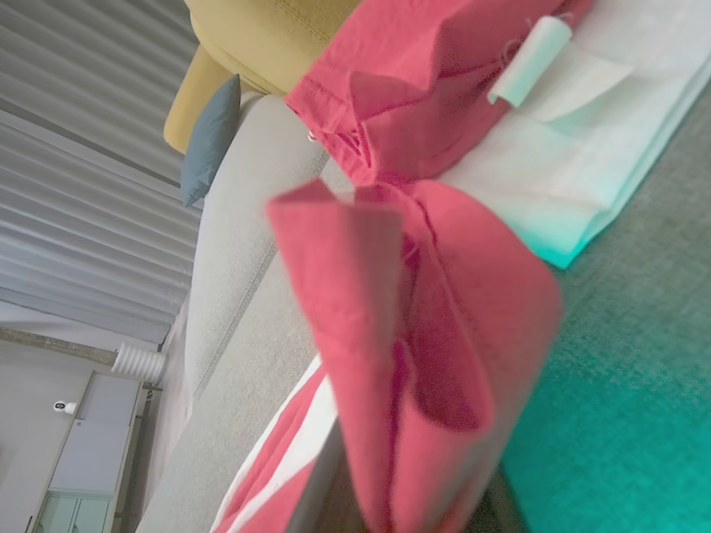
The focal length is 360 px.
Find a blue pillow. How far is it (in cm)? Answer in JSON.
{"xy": [216, 124], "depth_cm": 141.7}
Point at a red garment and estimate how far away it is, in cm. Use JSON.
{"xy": [387, 101], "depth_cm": 10.9}
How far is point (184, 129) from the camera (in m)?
2.355
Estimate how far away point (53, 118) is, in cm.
268.2
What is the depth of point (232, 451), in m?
0.229
